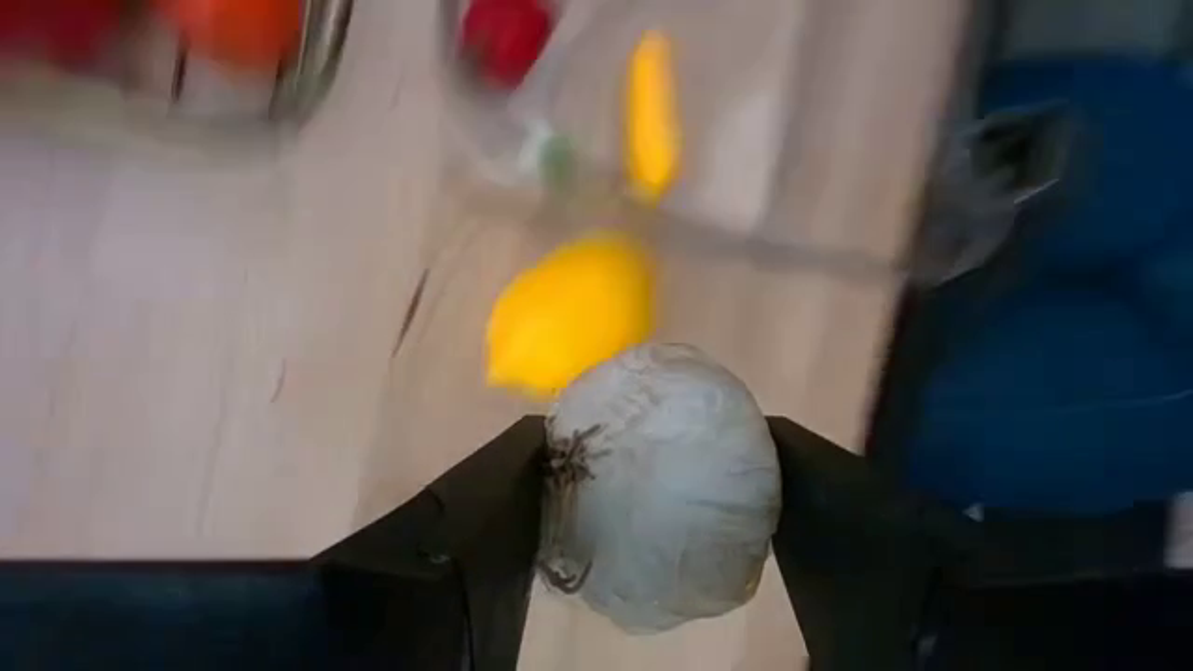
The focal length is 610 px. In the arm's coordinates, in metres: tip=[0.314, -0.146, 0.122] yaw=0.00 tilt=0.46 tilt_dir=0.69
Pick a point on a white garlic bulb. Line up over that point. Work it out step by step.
White garlic bulb: at (662, 485)
Spot straight below the gripper: (657, 447)
Gap right in the picture: about -0.011 m
Gap up in the picture: about 0.001 m
Picture right, in the arm's axes = (cos(yaw), sin(yaw)) = (cos(0.00), sin(0.00)) = (1.000, 0.000)
Picture up, in the arm's axes = (-sin(yaw), cos(yaw)) = (0.000, 1.000)
Move = gap right * picture right + gap up * picture up = -0.011 * (1.000, 0.000) + 0.001 * (0.000, 1.000) = (-0.011, 0.001) m
Goal = tip + move = (0.314, -0.146) + (-0.011, 0.001) = (0.303, -0.145) m
Length of the move = sqrt((-0.011)^2 + 0.001^2) = 0.011 m
Lined up already (within 0.02 m)? 0.011 < 0.02, so yes
